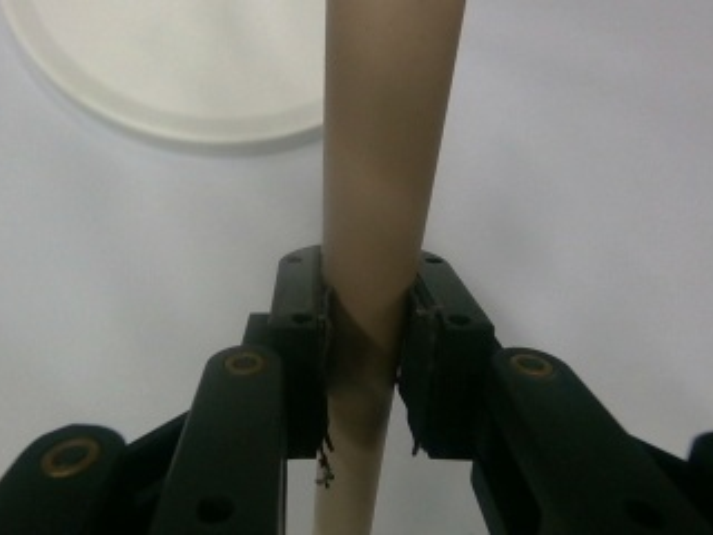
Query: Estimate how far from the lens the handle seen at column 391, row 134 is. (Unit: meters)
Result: About 0.069 meters.
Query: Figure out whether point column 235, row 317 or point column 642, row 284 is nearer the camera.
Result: Point column 235, row 317.
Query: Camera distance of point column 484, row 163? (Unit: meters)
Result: About 0.231 meters.
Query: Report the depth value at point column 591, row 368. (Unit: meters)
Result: About 0.218 meters.
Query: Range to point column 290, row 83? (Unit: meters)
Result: About 0.213 meters.
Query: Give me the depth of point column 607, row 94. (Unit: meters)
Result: About 0.252 meters.
